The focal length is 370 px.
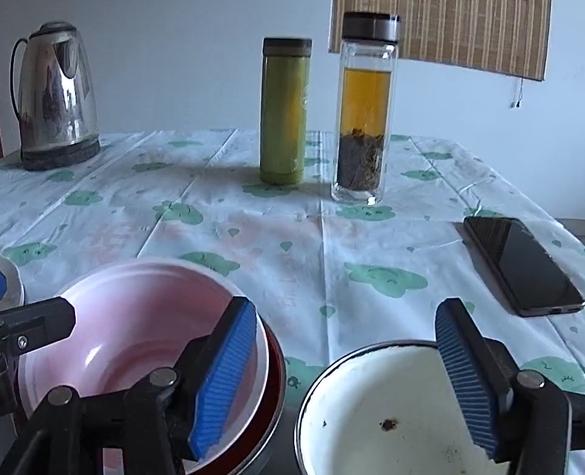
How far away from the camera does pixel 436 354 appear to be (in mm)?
167

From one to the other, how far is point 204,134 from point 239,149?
0.124 m

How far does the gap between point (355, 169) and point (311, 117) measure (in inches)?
55.35

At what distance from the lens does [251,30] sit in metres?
1.533

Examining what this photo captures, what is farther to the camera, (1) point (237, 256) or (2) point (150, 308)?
(1) point (237, 256)

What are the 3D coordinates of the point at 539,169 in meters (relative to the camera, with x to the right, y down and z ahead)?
(1.397, -0.370, 1.753)

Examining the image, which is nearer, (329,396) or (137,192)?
(329,396)

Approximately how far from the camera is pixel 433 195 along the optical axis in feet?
1.470

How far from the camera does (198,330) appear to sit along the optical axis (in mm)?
177

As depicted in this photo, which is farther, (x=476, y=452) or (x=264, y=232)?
(x=264, y=232)

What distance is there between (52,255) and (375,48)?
388 millimetres

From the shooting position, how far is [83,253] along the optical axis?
0.316 metres

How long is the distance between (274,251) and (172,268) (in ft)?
0.532

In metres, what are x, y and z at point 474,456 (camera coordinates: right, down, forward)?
(0.089, 0.118, 0.153)

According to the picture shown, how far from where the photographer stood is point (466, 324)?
9.4 cm

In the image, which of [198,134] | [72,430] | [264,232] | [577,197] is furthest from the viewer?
[577,197]

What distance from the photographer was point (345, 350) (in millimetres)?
230

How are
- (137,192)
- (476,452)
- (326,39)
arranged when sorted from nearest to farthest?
(476,452) → (137,192) → (326,39)

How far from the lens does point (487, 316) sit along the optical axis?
0.251 m

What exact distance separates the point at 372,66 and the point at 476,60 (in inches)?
62.88

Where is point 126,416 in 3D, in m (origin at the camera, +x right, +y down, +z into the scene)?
(-0.037, 0.039, 0.068)

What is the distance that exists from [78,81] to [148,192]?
0.290 meters

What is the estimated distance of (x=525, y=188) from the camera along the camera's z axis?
5.948ft
